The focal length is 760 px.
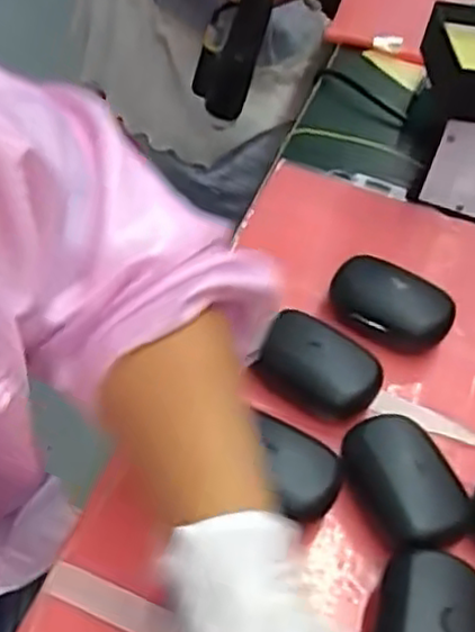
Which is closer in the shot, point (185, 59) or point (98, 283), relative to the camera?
point (98, 283)

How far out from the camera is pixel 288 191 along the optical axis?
687 millimetres

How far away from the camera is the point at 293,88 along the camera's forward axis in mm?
1176

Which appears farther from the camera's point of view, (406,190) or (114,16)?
(114,16)

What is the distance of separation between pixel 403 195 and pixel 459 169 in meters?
0.052

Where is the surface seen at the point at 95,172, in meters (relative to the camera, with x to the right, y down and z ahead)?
(-0.059, -0.059, 0.322)

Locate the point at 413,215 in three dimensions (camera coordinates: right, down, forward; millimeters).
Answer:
(151, -85, 675)

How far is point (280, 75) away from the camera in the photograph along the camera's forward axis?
1.179 metres

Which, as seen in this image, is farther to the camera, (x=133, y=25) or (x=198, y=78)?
(x=133, y=25)

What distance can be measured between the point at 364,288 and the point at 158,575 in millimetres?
245

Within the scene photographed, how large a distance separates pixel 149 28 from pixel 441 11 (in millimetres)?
571

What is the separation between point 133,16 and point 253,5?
0.508 m

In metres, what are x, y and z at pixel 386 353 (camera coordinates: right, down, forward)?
(0.105, 0.028, 0.544)

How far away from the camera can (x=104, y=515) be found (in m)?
0.428

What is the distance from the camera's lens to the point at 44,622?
14.38 inches

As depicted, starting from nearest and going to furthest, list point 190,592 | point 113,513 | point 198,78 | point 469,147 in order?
point 190,592 → point 113,513 → point 469,147 → point 198,78

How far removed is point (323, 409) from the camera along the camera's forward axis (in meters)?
0.487

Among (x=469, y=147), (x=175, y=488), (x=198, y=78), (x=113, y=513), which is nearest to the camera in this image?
(x=175, y=488)

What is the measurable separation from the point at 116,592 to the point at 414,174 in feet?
1.593

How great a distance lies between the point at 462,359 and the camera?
1.818 feet

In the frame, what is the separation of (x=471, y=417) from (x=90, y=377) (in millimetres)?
295

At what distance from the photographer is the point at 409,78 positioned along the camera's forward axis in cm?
86.1

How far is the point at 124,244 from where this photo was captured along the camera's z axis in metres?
0.317
